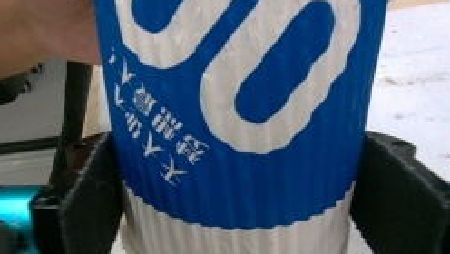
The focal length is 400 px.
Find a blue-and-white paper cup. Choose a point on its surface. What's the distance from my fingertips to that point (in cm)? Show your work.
Where the fingertips would meet: at (235, 211), depth ≈ 11.2 cm
Blue-and-white paper cup: at (240, 42), depth ≈ 7.3 cm
Forward = object depth − fingertip depth = 7.3 − 11.2 = -3.9 cm
Right of the fingertips ≈ -0.2 cm
Down from the fingertips ≈ -3.4 cm
Distance = √(forward² + right² + down²) = √((-3.9)² + (-0.2)² + (-3.4)²) = 5.2 cm
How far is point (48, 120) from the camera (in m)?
1.76
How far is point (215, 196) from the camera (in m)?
0.09
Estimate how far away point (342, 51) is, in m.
0.08
